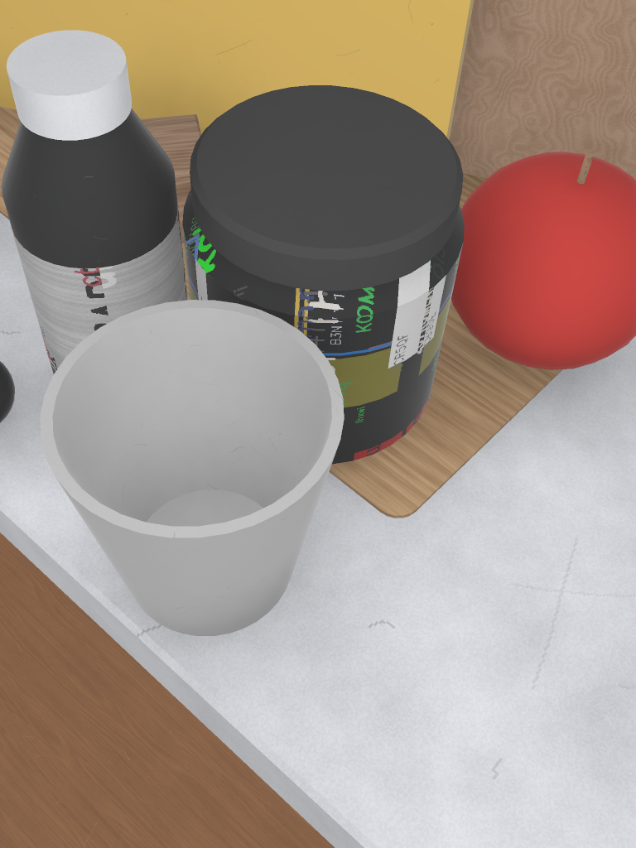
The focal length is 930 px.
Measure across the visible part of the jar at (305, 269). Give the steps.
True span ≈ 7.8 cm
Edge pixels: (185, 253), (452, 290)
Span in pixels = √((452 − 185)² + (290 − 253)²) = 270 px
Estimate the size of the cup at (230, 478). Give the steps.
True span ≈ 8.6 cm
Edge pixels: (124, 314), (292, 574)
Span in pixels = √((292 − 124)² + (574 − 314)²) = 310 px
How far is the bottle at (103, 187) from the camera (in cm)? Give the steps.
True span ≈ 4.8 cm
Edge pixels: (8, 215), (173, 168)
Span in pixels = √((173 − 8)² + (215 − 168)²) = 172 px
Distance = focal length × true span ÷ span in pixels = 930 × 4.8 ÷ 172 = 26.0 cm
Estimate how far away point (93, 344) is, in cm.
24.2
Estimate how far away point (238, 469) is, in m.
0.293
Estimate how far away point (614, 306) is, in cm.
29.6
